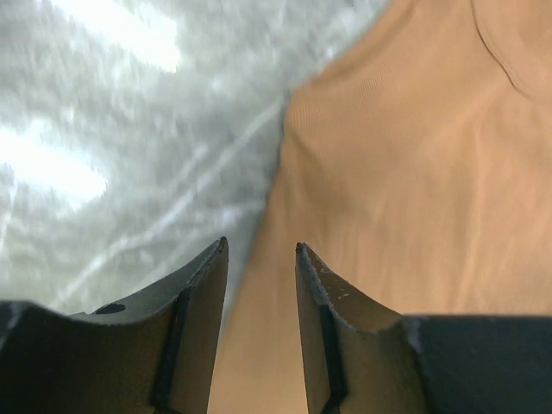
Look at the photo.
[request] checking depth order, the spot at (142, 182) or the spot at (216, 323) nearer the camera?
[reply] The spot at (216, 323), it seems.
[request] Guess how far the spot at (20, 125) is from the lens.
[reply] Depth: 0.17 metres.
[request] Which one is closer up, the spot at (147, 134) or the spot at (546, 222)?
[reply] The spot at (147, 134) is in front.
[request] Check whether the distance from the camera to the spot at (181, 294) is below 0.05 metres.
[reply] nope
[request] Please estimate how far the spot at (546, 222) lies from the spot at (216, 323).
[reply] roughly 0.33 metres
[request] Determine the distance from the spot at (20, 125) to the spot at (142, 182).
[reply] It's about 0.06 metres.
